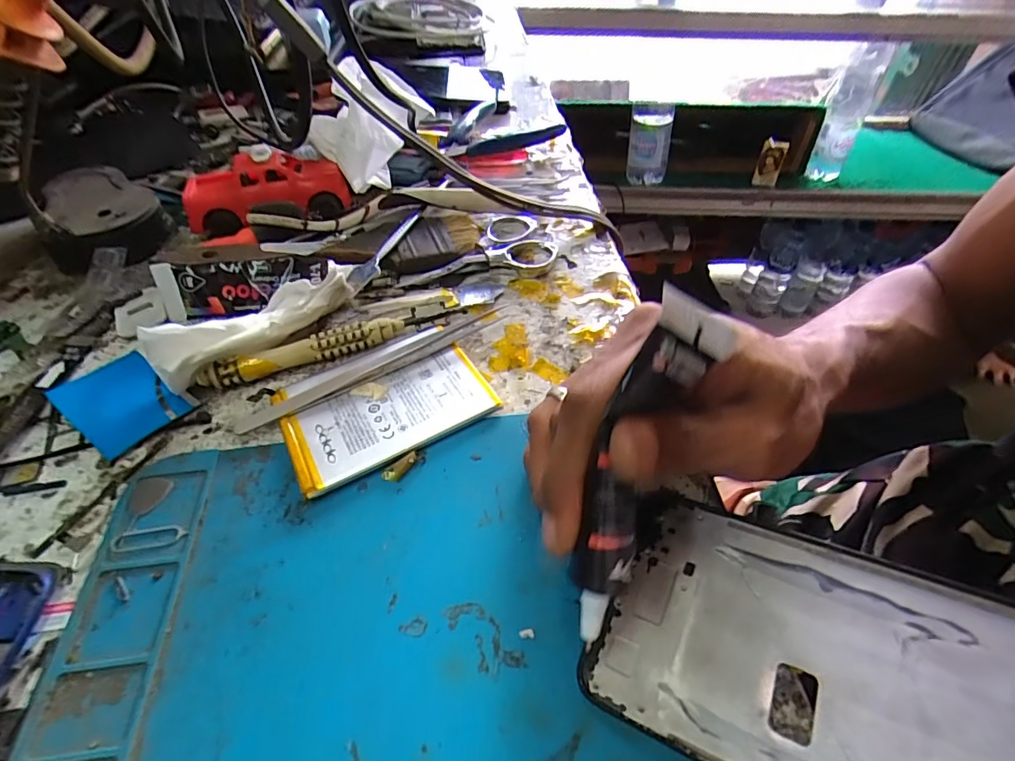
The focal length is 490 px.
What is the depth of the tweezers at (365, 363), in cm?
23.2
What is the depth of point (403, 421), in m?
0.216
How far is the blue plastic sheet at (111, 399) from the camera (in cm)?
22.4
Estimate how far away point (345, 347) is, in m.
0.234
